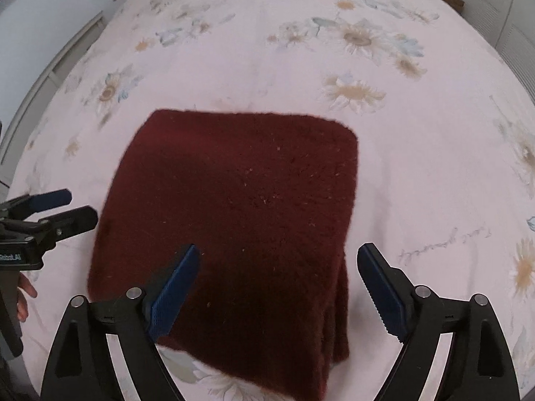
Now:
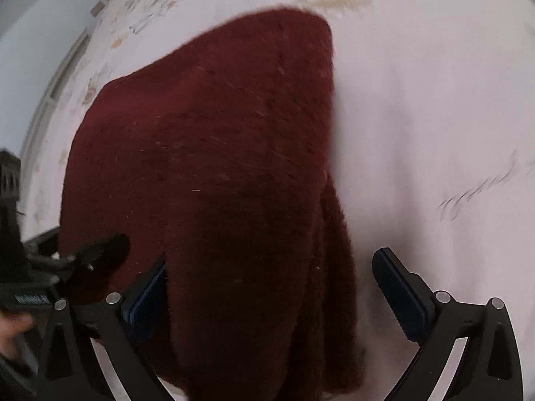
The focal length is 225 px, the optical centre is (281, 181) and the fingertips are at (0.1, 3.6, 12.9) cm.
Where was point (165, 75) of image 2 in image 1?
[228, 130]
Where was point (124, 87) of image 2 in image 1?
[181, 122]
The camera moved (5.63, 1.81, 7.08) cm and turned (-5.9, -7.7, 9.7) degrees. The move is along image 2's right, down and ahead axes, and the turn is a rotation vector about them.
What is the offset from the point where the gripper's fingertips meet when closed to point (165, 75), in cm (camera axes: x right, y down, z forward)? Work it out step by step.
In image 1: (228, 130)
Lens distortion: too large to triangulate
Depth ≈ 14.4 cm
Right of the camera ≈ -9.0 cm
Down from the camera ≈ -8.3 cm
Offset = (right, down, depth) - fingertips = (-9.0, -8.3, 14.4) - (0.1, 3.6, 12.9) = (-9.1, -11.9, 1.5) cm
Between the fingers? no
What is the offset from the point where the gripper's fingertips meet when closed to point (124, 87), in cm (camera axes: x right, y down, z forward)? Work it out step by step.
In image 1: (181, 122)
Lens distortion: too large to triangulate
Depth ≈ 15.9 cm
Right of the camera ≈ -14.7 cm
Down from the camera ≈ -8.8 cm
Offset = (right, down, depth) - fingertips = (-14.7, -8.8, 15.9) - (0.1, 3.6, 12.9) = (-14.8, -12.4, 3.0) cm
Between the fingers? no
